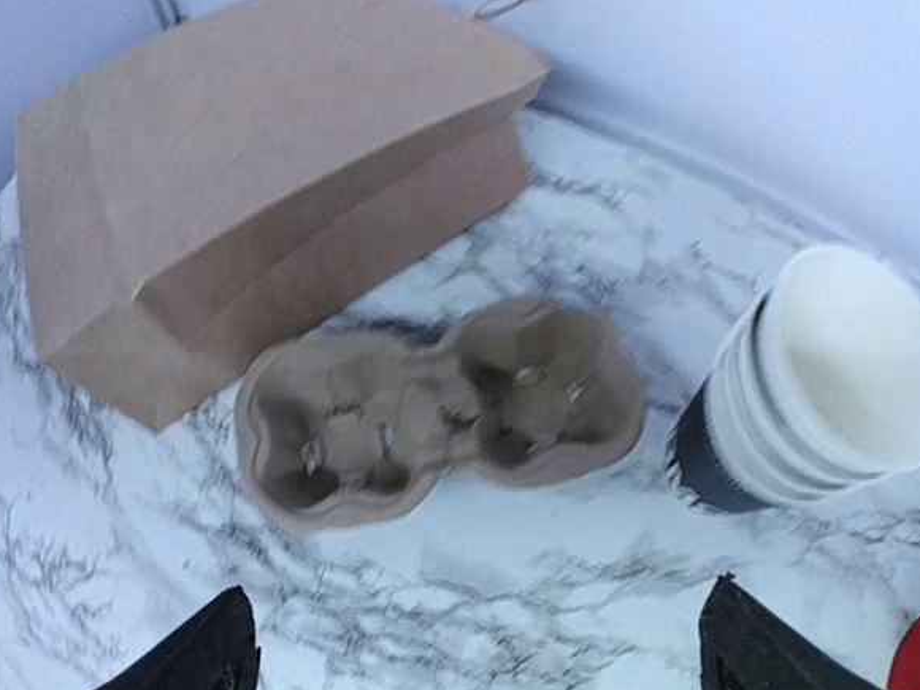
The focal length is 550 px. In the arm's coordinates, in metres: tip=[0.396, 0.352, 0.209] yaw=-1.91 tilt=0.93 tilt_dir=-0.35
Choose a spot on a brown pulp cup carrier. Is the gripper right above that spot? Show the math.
Brown pulp cup carrier: at (527, 395)
Spot straight below the gripper: (473, 613)
Gap right in the picture ~ 0.033 m
Gap up in the picture ~ 0.125 m
Picture right, in the arm's axes = (cos(yaw), sin(yaw)) = (cos(-1.91), sin(-1.91)) = (-0.333, -0.943)
Picture up, in the arm's axes = (-sin(yaw), cos(yaw)) = (0.943, -0.333)
Move = gap right * picture right + gap up * picture up = 0.033 * (-0.333, -0.943) + 0.125 * (0.943, -0.333) = (0.107, -0.073) m
Goal = tip + move = (0.396, 0.352) + (0.107, -0.073) = (0.503, 0.279) m
Length of the move = sqrt(0.107**2 + (-0.073)**2) = 0.130 m
Lined up (within 0.02 m)? 0.130 >= 0.02, so no
